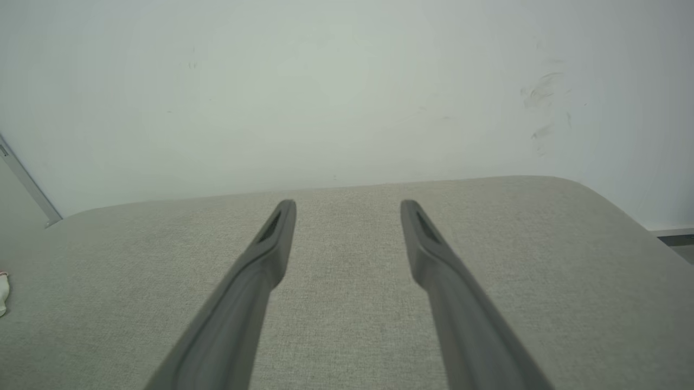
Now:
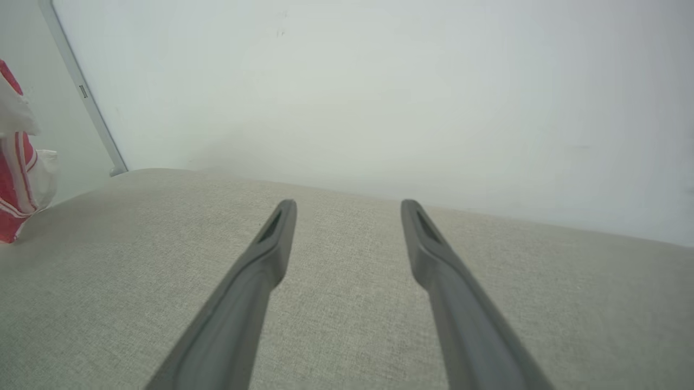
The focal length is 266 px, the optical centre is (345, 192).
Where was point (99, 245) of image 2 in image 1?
[56, 277]
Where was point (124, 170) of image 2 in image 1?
[59, 219]
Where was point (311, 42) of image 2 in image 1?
[221, 69]
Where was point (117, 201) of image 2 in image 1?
[64, 241]
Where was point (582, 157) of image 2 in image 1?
[454, 126]
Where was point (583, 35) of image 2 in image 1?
[427, 35]
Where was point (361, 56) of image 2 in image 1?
[267, 75]
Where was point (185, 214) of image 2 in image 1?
[132, 236]
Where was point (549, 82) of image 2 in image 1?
[414, 74]
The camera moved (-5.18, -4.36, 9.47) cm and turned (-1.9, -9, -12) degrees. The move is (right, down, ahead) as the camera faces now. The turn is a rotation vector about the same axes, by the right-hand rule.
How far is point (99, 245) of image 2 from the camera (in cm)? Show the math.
Match in image 1: (56, 277)
Lens distortion: too large to triangulate
Depth by eye ≈ 34.6 cm
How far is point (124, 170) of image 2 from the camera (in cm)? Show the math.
Match in image 1: (59, 219)
Lens distortion: too large to triangulate
Depth by eye ≈ 92.7 cm
